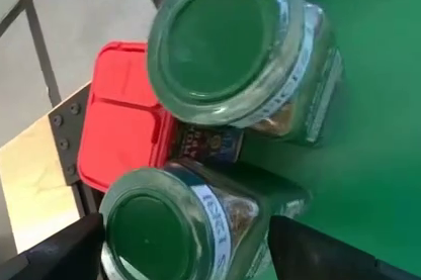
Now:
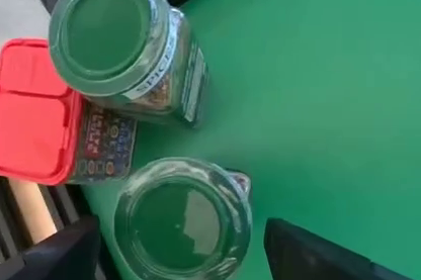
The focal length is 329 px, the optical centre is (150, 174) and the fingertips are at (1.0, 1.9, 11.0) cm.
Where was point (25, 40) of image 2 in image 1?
[122, 44]
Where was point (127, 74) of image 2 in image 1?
[236, 99]
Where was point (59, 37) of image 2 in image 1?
[158, 50]
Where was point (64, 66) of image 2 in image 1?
[160, 83]
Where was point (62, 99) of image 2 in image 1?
[154, 111]
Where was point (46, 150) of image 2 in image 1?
[130, 165]
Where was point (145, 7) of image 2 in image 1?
[271, 9]
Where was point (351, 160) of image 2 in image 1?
out of view
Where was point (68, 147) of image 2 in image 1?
[155, 163]
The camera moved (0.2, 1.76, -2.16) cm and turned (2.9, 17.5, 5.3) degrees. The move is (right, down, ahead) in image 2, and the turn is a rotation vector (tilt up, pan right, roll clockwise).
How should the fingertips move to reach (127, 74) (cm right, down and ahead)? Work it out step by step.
Match in image 1: (236, 99)
Lens distortion: small
With the camera's turn undone = (236, 99) rotated by (-2.9, -17.5, -5.3) degrees = (127, 116)
Shift in y = 116 − 74 = 42 px
Pixels from centre = 116 − 174 = -58 px
Depth = (focal length × move down − pixels from centre × move ahead) / shift = (329 × 1.76 − (-58) × (-2.16)) / 42 = (579.04 − 125.28) / 42 = 453.76 / 42 = 10.8 cm
Right of the camera = (x − centre x) × depth / focal length = (127 − 150) × 10.8 / 329 = -0.8 cm
Down from the camera = (y − centre y) × depth / focal length = (74 − 174) × 10.8 / 329 = -3.3 cm
From the fingertips = (right, down, depth) − fingertips = (-0.8, -3.3, 10.8) − (1.0, 1.9, 11.0) = (-1.8, -5.2, -0.2) cm
Between the fingers? no
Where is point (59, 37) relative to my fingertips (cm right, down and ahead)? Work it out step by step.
Match in image 1: (158, 50)
Lens distortion: small
With the camera's turn undone = (158, 50) rotated by (-2.9, -17.5, -5.3) degrees = (45, 68)
Shift in y = 68 − 37 = 31 px
Pixels from centre = 68 − 174 = -106 px
Depth = (focal length × move down − pixels from centre × move ahead) / shift = (329 × 1.76 − (-106) × (-2.16)) / 31 = (579.04 − 228.96) / 31 = 350.08 / 31 = 11.3 cm
Right of the camera = (x − centre x) × depth / focal length = (59 − 150) × 11.3 / 329 = -3.1 cm
Down from the camera = (y − centre y) × depth / focal length = (37 − 174) × 11.3 / 329 = -4.7 cm
From the fingertips = (right, down, depth) − fingertips = (-3.1, -4.7, 11.3) − (1.0, 1.9, 11.0) = (-4.1, -6.6, 0.3) cm
Between the fingers? no
